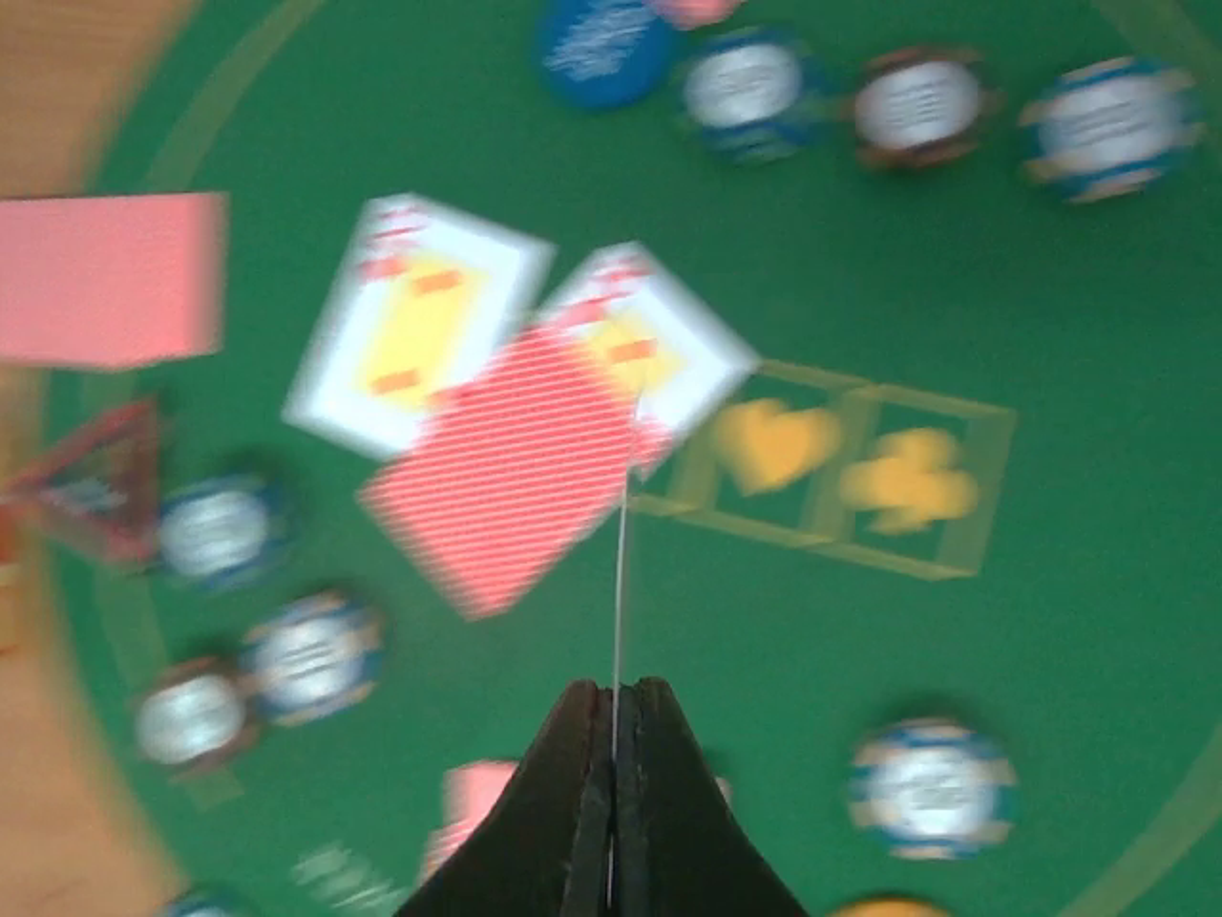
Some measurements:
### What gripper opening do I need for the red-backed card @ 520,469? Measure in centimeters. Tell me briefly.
The red-backed card @ 520,469 measures 9.1 cm across.

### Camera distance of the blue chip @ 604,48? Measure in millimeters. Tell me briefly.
The z-distance from the camera to the blue chip @ 604,48 is 264 mm.

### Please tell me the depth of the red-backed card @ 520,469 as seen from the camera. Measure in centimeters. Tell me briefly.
Measured from the camera, the red-backed card @ 520,469 is 26.4 cm away.

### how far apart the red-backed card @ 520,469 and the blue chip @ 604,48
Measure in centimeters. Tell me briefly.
The estimated distance from the blue chip @ 604,48 to the red-backed card @ 520,469 is 15.2 cm.

